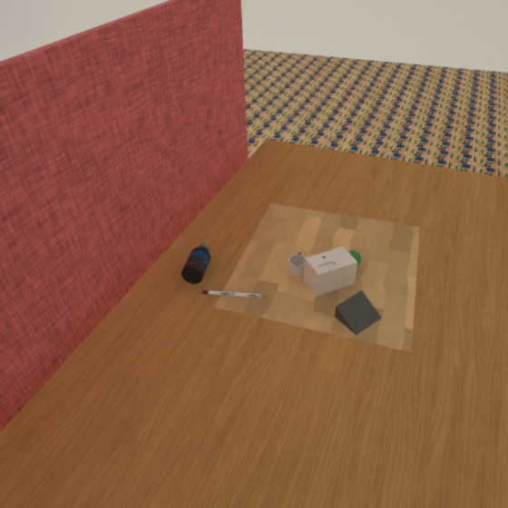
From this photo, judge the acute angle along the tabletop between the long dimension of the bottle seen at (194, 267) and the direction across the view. 79°
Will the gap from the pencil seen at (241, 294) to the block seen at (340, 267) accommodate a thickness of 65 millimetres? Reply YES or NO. YES
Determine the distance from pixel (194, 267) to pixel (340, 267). 331 millimetres
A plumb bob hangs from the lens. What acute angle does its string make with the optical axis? 50°
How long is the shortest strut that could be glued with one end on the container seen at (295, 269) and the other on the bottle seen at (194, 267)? 191 millimetres
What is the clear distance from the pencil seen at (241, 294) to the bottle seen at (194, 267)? 26 millimetres
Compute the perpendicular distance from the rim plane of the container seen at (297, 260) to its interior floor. 31 millimetres
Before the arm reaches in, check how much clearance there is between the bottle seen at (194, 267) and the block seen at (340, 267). 230 millimetres
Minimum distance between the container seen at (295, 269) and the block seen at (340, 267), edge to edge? 13 millimetres
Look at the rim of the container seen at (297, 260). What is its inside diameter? 40 millimetres
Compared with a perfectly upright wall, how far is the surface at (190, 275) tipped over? 0°
